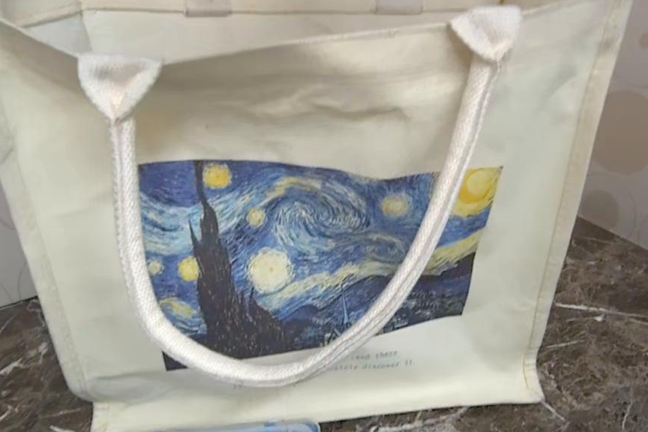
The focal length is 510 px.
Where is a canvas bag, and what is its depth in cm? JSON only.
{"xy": [244, 117], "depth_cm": 27.6}
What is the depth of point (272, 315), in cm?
35.1
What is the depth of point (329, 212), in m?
0.33
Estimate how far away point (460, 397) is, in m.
0.41
